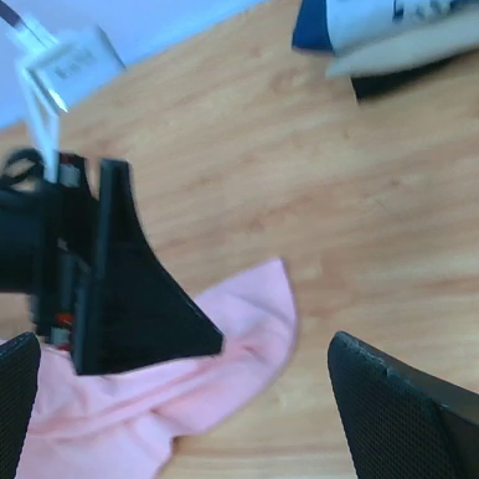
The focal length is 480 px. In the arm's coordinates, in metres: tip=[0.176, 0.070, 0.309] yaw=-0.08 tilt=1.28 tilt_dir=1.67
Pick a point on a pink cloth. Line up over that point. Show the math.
Pink cloth: pixel (103, 429)
Spot straight below the gripper: (374, 424)
Offset right in the picture: about -0.292 m
Offset up in the picture: about 0.007 m
Picture right, in the arm's axes = (cos(yaw), sin(yaw)) = (cos(-0.08), sin(-0.08)) = (0.997, -0.080)
Picture up, in the arm's axes = (-sin(yaw), cos(yaw)) = (0.080, 0.997)
Move = offset right * picture right + offset up * picture up = -0.292 * (0.997, -0.080) + 0.007 * (0.080, 0.997) = (-0.291, 0.030) m
New position = tip + move = (0.176, 0.070) + (-0.291, 0.030) = (-0.115, 0.100) m
Distance to move = sqrt((-0.291)^2 + 0.030^2) = 0.293 m
Lined up before moving (within 0.02 m)? 0.293 >= 0.02, so no
